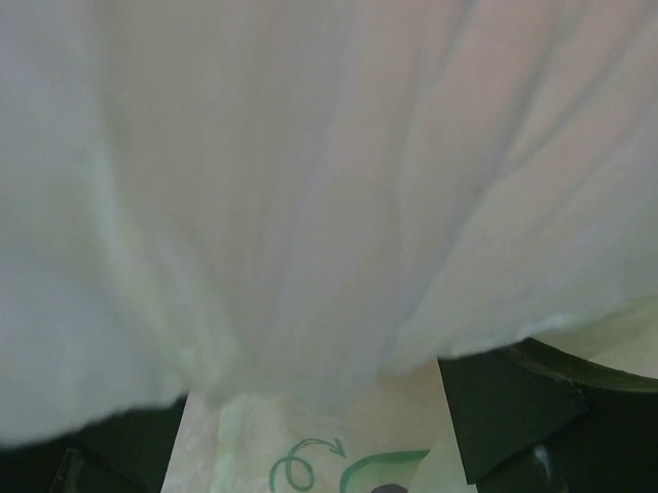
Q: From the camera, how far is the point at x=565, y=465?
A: roughly 6.6 cm
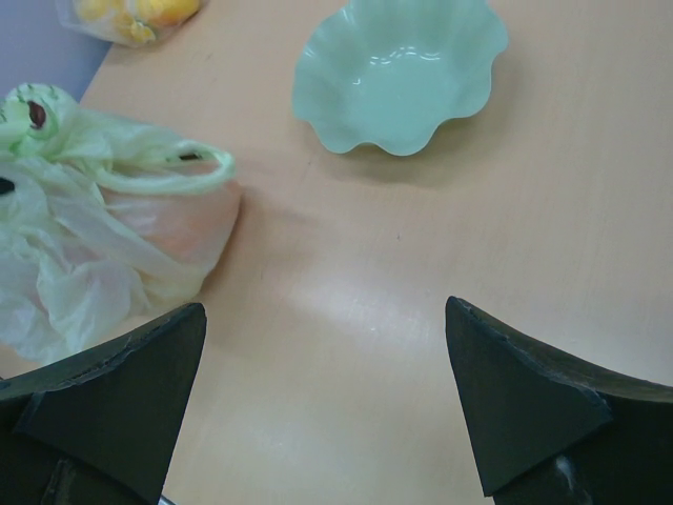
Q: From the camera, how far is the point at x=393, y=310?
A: roughly 40.6 cm
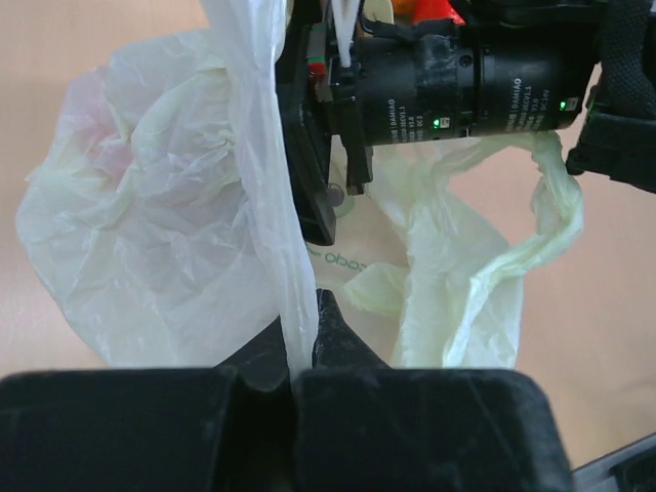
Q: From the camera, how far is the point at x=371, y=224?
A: roughly 34.0 cm
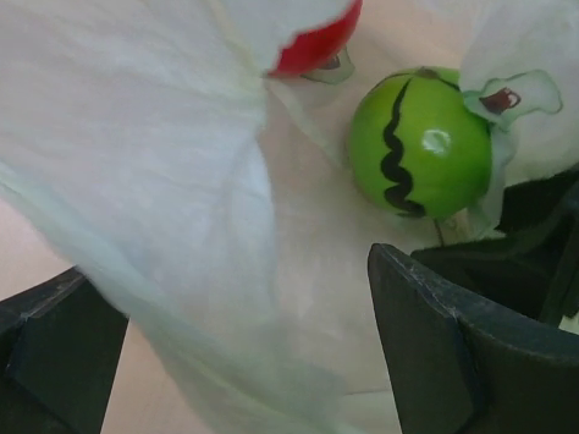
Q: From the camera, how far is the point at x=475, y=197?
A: roughly 24.0 cm
